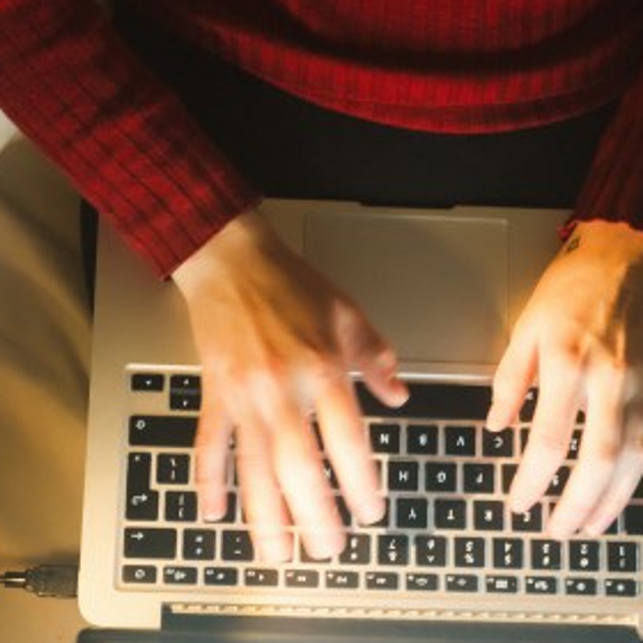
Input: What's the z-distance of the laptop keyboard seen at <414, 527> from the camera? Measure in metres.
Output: 0.737 m
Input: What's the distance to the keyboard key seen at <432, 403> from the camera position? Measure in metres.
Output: 0.750 m
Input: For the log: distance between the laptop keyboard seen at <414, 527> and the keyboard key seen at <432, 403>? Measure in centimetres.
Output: 6.1 cm
